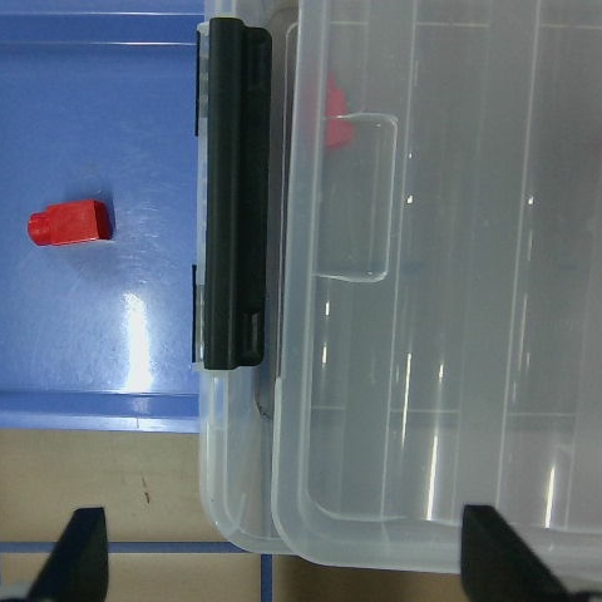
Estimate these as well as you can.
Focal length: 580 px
TCP lateral offset to the blue tray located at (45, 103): 0.172 metres to the left.
Cam-frame end effector up/down to face the blue tray: Up.
gripper advance to level with the blue tray: 0.329 metres.
